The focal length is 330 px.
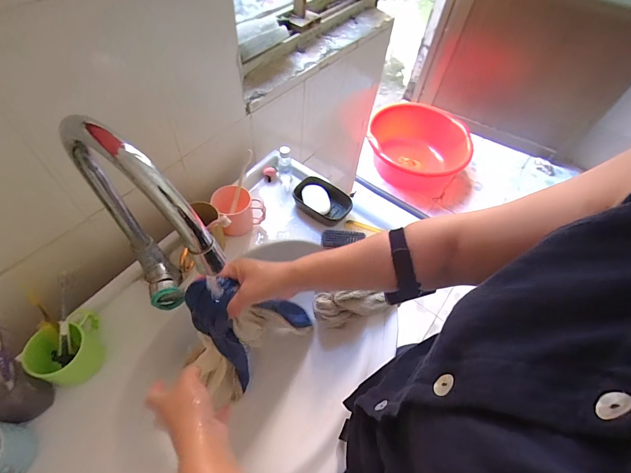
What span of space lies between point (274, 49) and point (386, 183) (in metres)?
1.194

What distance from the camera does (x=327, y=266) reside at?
1.411 ft

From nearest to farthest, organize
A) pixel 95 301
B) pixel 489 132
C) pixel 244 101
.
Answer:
pixel 95 301
pixel 244 101
pixel 489 132

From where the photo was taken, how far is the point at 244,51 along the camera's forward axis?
2.416 ft

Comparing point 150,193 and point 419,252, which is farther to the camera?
point 419,252

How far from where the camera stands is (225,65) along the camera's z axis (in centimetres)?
60.7

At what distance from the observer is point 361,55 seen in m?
1.075

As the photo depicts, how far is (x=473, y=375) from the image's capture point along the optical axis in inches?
7.74

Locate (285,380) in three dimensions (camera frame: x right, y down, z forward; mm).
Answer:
(-61, 290, 665)

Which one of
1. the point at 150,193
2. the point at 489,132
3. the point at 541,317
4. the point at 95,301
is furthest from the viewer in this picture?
the point at 489,132

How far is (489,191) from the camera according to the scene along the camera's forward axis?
2078 millimetres

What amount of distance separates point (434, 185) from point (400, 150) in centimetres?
29.9

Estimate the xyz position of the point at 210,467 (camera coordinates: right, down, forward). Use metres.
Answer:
(-0.095, 0.209, 0.298)

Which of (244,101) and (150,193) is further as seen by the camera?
(244,101)

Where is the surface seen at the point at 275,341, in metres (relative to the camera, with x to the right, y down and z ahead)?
(-0.084, 0.222, 0.699)

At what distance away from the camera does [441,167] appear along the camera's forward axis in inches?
78.24

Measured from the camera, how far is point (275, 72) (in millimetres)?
822

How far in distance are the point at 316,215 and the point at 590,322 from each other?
0.579m

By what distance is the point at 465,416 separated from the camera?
0.185 m

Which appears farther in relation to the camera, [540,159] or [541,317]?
[540,159]

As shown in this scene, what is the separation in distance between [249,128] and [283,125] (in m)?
1.174

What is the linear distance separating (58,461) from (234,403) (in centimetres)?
26.5

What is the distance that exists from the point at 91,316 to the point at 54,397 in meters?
0.128
